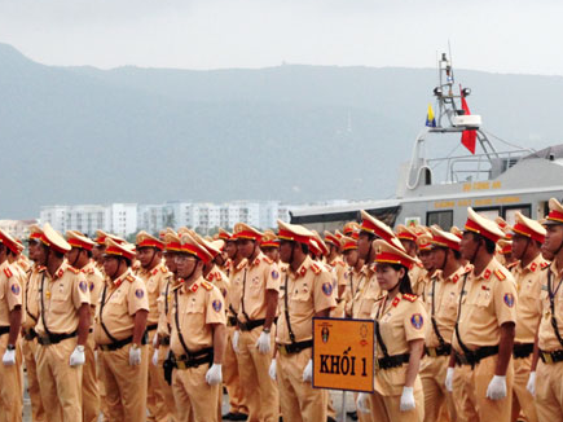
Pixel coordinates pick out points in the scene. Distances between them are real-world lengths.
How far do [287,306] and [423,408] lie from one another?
1.52m

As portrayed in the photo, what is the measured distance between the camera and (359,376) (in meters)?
8.45

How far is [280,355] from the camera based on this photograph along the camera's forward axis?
1044 cm

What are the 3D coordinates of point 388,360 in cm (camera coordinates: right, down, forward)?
(73, 102, 883)

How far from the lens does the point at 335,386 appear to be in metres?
8.56

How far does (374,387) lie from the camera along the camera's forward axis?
28.6 ft

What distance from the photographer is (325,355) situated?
28.5 feet

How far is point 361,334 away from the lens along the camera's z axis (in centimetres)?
842

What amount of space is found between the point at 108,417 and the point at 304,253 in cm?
351

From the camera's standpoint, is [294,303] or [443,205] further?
[443,205]

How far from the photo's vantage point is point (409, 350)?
28.9 ft

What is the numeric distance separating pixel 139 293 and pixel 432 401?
3.44 metres

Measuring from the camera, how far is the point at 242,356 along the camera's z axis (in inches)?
553

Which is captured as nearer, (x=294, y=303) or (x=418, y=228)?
(x=294, y=303)

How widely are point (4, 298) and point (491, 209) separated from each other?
36.3 ft

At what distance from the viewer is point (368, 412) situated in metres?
9.05

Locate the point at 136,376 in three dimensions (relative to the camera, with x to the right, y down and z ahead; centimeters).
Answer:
(-142, 162, 1279)

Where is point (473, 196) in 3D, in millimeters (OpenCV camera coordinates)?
(3245, -252, 21892)

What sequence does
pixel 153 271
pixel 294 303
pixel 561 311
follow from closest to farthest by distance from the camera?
pixel 561 311 < pixel 294 303 < pixel 153 271

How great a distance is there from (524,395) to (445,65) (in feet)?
53.8

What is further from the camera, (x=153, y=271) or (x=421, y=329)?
(x=153, y=271)

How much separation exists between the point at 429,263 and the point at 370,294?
0.60 m

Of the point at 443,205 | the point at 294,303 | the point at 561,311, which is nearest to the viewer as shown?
the point at 561,311
